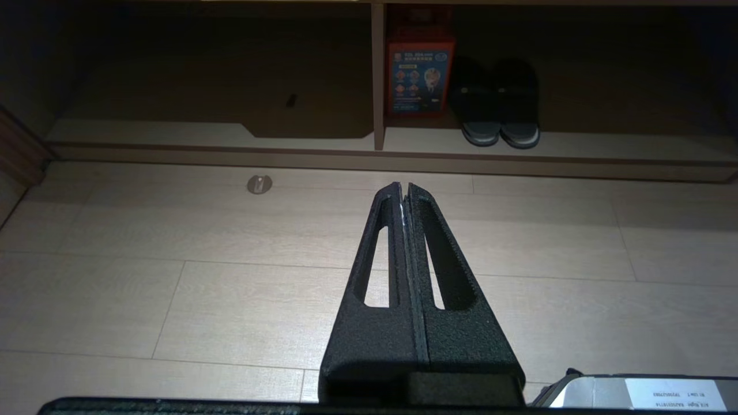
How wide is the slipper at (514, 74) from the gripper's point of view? It's about 3.5 inches across.
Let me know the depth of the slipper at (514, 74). 35.4 inches, roughly.
